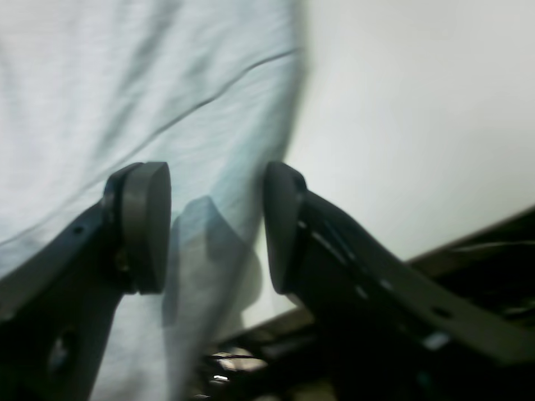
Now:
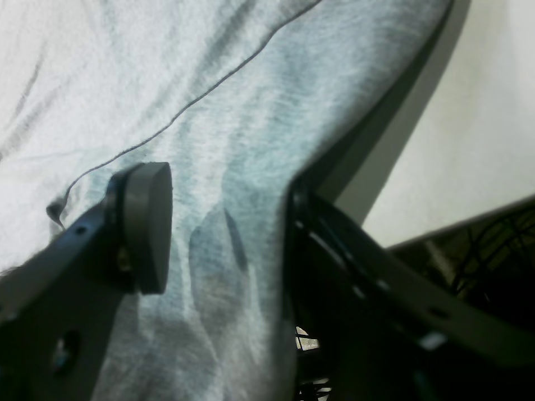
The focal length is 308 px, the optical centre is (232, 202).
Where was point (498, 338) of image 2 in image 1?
on the gripper
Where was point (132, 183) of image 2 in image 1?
on the gripper
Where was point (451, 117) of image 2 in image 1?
hidden
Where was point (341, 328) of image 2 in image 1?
on the gripper
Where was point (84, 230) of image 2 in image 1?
on the gripper
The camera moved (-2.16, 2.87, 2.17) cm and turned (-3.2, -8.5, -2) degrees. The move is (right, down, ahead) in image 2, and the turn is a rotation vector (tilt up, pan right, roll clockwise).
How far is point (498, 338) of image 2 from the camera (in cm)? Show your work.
Same point in image 1: it moves with the camera, so can't triangulate
Estimated depth ≈ 4.7 cm
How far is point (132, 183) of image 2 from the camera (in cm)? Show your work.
Same point in image 1: it moves with the camera, so can't triangulate
Estimated depth ≈ 8.7 cm
